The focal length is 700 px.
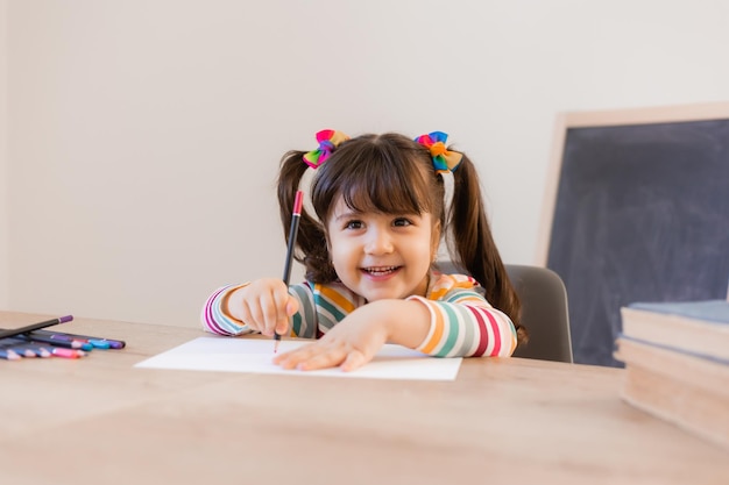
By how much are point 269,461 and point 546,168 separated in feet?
5.38

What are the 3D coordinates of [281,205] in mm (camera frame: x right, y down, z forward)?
(-156, -70, 1322)

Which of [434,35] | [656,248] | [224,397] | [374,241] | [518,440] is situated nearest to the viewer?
[518,440]

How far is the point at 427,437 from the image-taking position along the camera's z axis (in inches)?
19.6

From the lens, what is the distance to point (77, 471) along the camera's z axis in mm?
437

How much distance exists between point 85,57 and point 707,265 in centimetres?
202

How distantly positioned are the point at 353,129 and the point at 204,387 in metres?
1.58

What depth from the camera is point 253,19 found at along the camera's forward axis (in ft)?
7.29

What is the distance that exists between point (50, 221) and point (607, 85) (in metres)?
1.89

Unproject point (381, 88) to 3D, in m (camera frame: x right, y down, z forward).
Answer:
(0.05, -0.46, 2.11)

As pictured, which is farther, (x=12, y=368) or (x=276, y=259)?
(x=276, y=259)

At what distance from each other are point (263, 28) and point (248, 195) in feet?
1.74

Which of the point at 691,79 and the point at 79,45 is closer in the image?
the point at 691,79

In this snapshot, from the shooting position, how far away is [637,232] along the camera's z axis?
1.71 metres

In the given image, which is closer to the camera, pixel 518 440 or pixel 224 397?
pixel 518 440

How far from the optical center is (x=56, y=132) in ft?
8.05

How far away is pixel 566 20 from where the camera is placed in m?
1.92

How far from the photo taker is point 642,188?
172 cm

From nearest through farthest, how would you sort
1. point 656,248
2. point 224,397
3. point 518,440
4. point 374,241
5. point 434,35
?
point 518,440, point 224,397, point 374,241, point 656,248, point 434,35

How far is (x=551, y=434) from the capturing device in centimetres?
51

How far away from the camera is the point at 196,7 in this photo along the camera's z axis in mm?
2270

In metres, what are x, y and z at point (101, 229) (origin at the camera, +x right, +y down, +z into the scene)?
(-0.90, -0.04, 2.42)

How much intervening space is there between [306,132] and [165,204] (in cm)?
55
